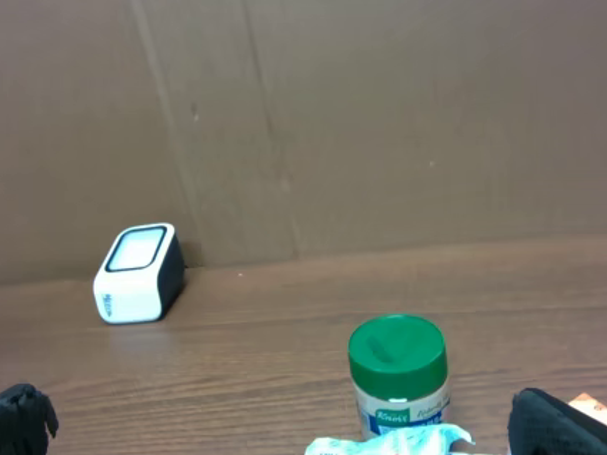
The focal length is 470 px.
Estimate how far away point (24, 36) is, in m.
0.62
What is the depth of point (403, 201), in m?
0.61
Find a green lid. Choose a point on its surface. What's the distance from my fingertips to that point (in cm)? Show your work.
Where the fingertips would meet: at (287, 410), depth ≈ 9.5 cm
Green lid: at (399, 363), depth ≈ 29.5 cm
Ahead = object depth − fingertip depth = 29.5 − 9.5 = 20.0 cm
Right of the fingertips ≈ 7.1 cm
Down from the fingertips ≈ 4.3 cm
Distance = √(ahead² + right² + down²) = √(20.0² + 7.1² + 4.3²) = 21.7 cm
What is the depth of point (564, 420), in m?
0.08
